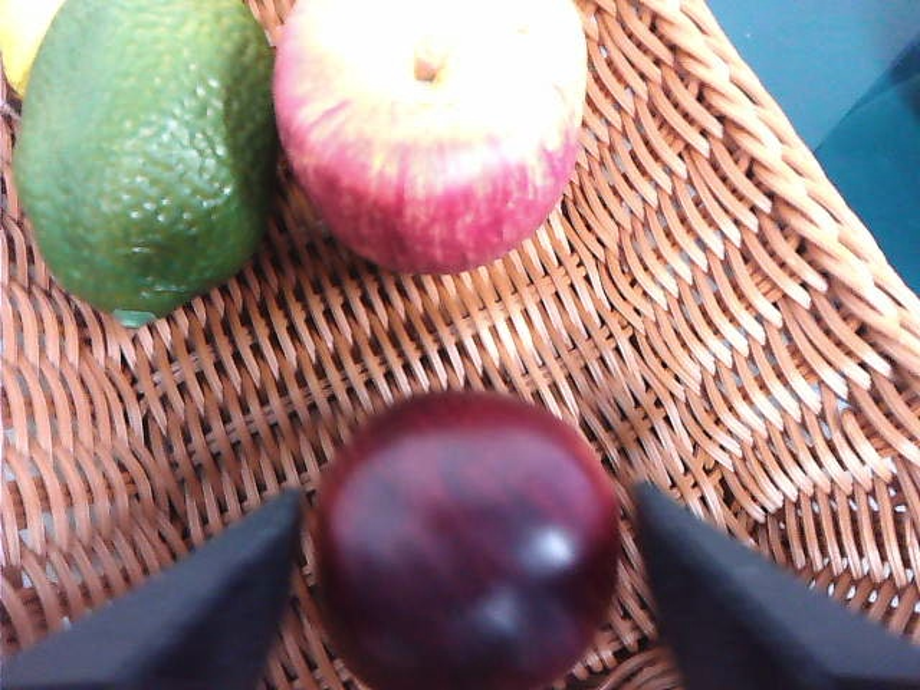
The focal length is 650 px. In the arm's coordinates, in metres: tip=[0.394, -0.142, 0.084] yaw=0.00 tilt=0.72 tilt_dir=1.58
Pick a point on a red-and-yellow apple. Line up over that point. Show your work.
Red-and-yellow apple: at (433, 130)
Going straight down, the gripper lands at: (476, 502)
Gap right in the picture ≈ -0.007 m
Gap up in the picture ≈ 0.067 m
Picture right, in the arm's axes = (cos(yaw), sin(yaw)) = (cos(0.00), sin(0.00)) = (1.000, 0.000)
Picture up, in the arm's axes = (-sin(yaw), cos(yaw)) = (0.000, 1.000)
Move = gap right · picture right + gap up · picture up = -0.007 · (1.000, 0.000) + 0.067 · (0.000, 1.000) = (-0.007, 0.067) m
Target = tip + move = (0.394, -0.142) + (-0.007, 0.067) = (0.387, -0.075) m
Distance to move = √((-0.007)² + 0.067²) = 0.067 m
Lined up already (within 0.02 m)? 0.067 ≥ 0.02, so no
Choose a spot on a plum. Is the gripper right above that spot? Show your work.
Plum: at (467, 552)
Going straight down, the gripper lands at: (476, 502)
Gap right in the picture ≈ -0.001 m
Gap up in the picture ≈ -0.010 m
Picture right, in the arm's axes = (cos(yaw), sin(yaw)) = (cos(0.00), sin(0.00)) = (1.000, 0.000)
Picture up, in the arm's axes = (-sin(yaw), cos(yaw)) = (0.000, 1.000)
Move = gap right · picture right + gap up · picture up = -0.001 · (1.000, 0.000) + (-0.010) · (0.000, 1.000) = (-0.001, -0.010) m
Target = tip + move = (0.394, -0.142) + (-0.001, -0.010) = (0.393, -0.152) m
Distance to move = √((-0.001)² + (-0.010)²) = 0.010 m
Lined up (within 0.02 m)? 0.010 < 0.02, so yes
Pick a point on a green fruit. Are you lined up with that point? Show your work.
Green fruit: at (145, 151)
Going straight down, the gripper lands at: (476, 502)
Gap right in the picture ≈ -0.068 m
Gap up in the picture ≈ 0.071 m
Picture right, in the arm's axes = (cos(yaw), sin(yaw)) = (cos(0.00), sin(0.00)) = (1.000, 0.000)
Picture up, in the arm's axes = (-sin(yaw), cos(yaw)) = (0.000, 1.000)
Move = gap right · picture right + gap up · picture up = -0.068 · (1.000, 0.000) + 0.071 · (0.000, 1.000) = (-0.068, 0.071) m
Target = tip + move = (0.394, -0.142) + (-0.068, 0.071) = (0.326, -0.071) m
Distance to move = √((-0.068)² + 0.071²) = 0.098 m
Lined up (within 0.02 m)? 0.098 ≥ 0.02, so no
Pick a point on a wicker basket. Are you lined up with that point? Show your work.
Wicker basket: at (719, 361)
Going straight down, the gripper lands at: (476, 502)
Gap right in the picture ≈ 0.061 m
Gap up in the picture ≈ 0.038 m
Picture right, in the arm's axes = (cos(yaw), sin(yaw)) = (cos(0.00), sin(0.00)) = (1.000, 0.000)
Picture up, in the arm's axes = (-sin(yaw), cos(yaw)) = (0.000, 1.000)
Move = gap right · picture right + gap up · picture up = 0.061 · (1.000, 0.000) + 0.038 · (0.000, 1.000) = (0.061, 0.038) m
Target = tip + move = (0.394, -0.142) + (0.061, 0.038) = (0.455, -0.104) m
Distance to move = √(0.061² + 0.038²) = 0.072 m
Lined up (within 0.02 m)? 0.072 ≥ 0.02, so no
